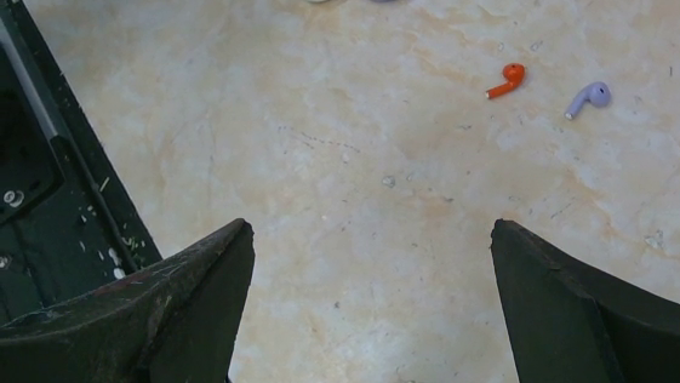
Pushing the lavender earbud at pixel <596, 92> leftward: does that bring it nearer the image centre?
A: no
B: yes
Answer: B
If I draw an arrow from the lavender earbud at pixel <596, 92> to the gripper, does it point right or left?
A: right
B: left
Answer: B
